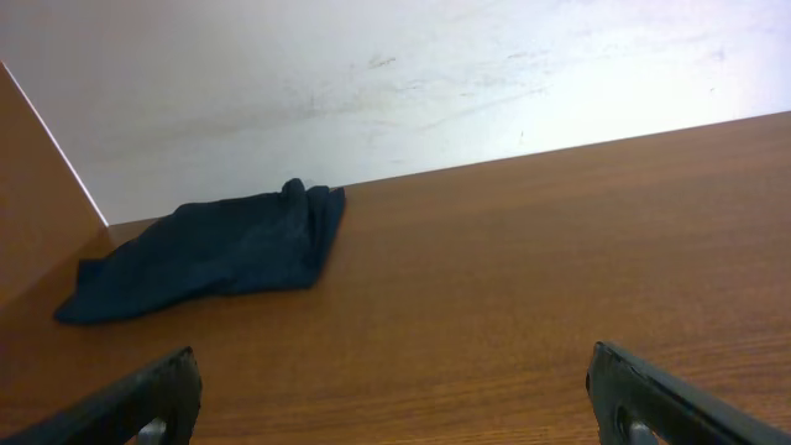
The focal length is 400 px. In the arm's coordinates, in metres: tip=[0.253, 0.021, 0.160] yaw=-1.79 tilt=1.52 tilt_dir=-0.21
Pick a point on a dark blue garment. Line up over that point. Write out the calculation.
Dark blue garment: pixel (245, 245)
Where the gripper would land: below the image
Offset right in the image: about -0.214 m
Offset up in the image: about 0.346 m
Image right, in the arm's axes = (cos(yaw), sin(yaw)) = (cos(-1.79), sin(-1.79)) = (-0.217, -0.976)
Image up, in the arm's axes = (-sin(yaw), cos(yaw)) = (0.976, -0.217)
Move = offset right * image right + offset up * image up = -0.214 * (-0.217, -0.976) + 0.346 * (0.976, -0.217) = (0.384, 0.134) m
Goal = tip + move = (0.253, 0.021) + (0.384, 0.134) = (0.637, 0.155) m
Distance to move = sqrt(0.384^2 + 0.134^2) = 0.407 m
Lined up before moving (within 0.02 m)? 0.407 >= 0.02, so no
